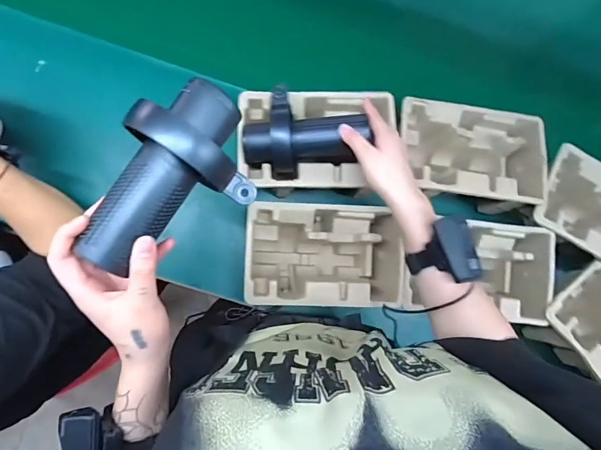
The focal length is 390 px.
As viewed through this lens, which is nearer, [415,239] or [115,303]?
[115,303]

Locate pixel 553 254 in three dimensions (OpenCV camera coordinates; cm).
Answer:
(37.4, 4.4, 60.5)

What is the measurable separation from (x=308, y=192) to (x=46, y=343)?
0.425 metres

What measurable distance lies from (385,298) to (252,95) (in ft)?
1.212

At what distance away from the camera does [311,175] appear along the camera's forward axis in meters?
0.546

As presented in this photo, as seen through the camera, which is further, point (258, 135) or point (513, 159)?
point (513, 159)

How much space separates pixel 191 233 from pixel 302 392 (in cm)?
42.0

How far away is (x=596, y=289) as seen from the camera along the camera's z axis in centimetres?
63.7

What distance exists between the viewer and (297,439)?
227mm

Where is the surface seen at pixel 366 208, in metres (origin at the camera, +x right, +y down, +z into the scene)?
(0.093, -0.024, 0.565)

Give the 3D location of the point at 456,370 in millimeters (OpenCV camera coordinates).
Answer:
(107, 101, 278)

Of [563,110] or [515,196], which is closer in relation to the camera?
[515,196]

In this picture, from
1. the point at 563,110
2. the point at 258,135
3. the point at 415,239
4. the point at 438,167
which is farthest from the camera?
the point at 563,110

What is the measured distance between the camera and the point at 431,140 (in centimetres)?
63.6

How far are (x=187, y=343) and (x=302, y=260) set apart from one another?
22.7 centimetres

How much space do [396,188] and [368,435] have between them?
0.307 meters

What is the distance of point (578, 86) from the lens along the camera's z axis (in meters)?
1.194

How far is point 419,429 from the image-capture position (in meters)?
0.229

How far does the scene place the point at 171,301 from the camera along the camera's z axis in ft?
3.618

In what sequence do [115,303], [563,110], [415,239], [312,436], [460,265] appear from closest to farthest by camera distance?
[312,436]
[115,303]
[460,265]
[415,239]
[563,110]

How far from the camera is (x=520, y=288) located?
2.065 feet

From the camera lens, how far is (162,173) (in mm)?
302

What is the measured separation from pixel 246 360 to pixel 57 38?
1.986 feet
